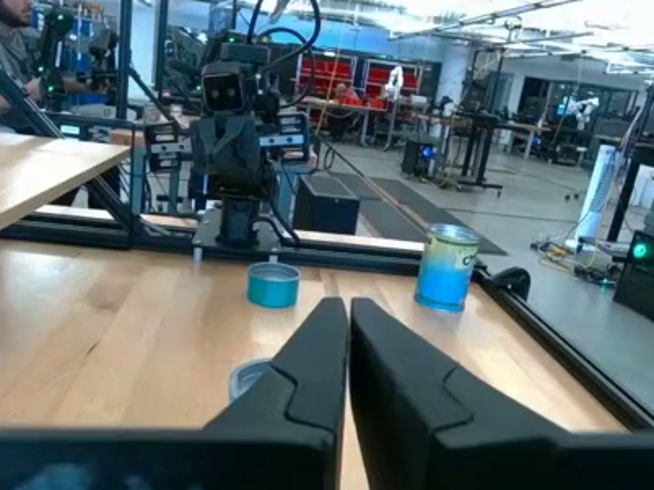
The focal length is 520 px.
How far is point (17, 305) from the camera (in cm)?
54.3
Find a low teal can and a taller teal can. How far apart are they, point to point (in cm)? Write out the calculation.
Low teal can: at (274, 284), depth ≈ 61.5 cm
Taller teal can: at (448, 269), depth ≈ 66.1 cm
Difference in the image plane ≈ 21.9 cm
Depth difference = 66.1 − 61.5 = 4.6 cm
Distance = √(difference in the image plane² + depth difference²) = √(21.9² + 4.6²) = 22.4 cm
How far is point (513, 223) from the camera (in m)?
4.84
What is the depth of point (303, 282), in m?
0.71
